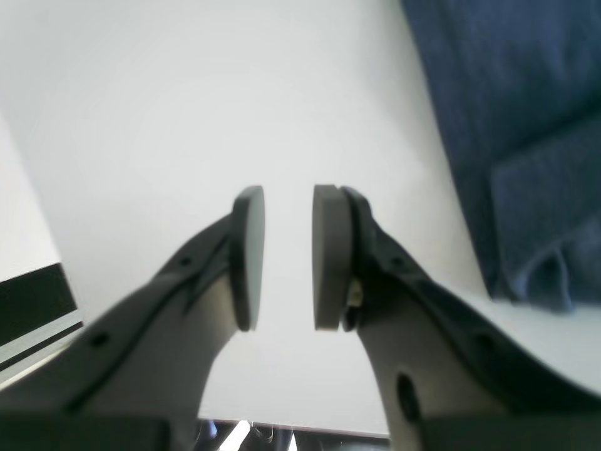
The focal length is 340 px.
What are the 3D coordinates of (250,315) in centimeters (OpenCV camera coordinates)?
(-1.4, 2.5, 9.4)

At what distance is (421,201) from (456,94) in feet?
0.193

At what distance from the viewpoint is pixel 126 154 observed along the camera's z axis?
27.7 cm

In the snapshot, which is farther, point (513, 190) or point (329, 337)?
point (329, 337)

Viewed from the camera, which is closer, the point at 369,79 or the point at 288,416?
the point at 369,79

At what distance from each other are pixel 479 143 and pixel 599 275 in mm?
90

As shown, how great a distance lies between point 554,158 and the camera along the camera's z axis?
163mm

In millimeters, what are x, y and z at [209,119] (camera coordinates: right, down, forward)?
(-64, -74, 239)

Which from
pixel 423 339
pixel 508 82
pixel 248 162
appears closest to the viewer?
pixel 423 339

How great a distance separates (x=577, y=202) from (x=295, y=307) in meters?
0.177

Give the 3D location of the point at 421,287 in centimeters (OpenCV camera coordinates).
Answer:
(2.6, 1.3, 7.2)

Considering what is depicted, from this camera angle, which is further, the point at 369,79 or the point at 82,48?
the point at 82,48

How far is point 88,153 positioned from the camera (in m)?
0.294

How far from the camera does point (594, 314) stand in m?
0.183

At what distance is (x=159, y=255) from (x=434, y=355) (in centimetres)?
27.2

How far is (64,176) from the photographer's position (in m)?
0.314

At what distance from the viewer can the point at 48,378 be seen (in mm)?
51

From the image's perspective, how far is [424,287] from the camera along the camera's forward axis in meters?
0.072

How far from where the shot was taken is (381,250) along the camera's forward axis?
3.39 inches

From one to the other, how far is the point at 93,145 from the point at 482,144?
295 millimetres

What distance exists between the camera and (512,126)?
170 millimetres

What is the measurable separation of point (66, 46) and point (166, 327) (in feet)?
1.026

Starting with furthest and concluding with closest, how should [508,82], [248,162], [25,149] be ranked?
[25,149] > [248,162] > [508,82]
